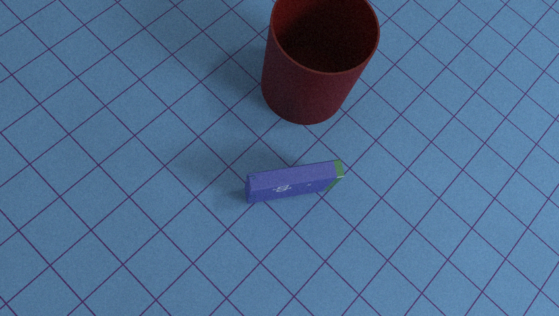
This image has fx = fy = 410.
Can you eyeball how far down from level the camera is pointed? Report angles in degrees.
71

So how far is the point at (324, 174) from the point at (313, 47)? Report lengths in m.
0.122

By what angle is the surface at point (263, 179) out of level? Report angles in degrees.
0

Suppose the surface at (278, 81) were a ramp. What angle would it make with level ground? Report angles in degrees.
90

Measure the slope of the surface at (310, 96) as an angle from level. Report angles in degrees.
90

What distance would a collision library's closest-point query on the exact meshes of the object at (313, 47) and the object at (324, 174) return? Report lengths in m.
0.041

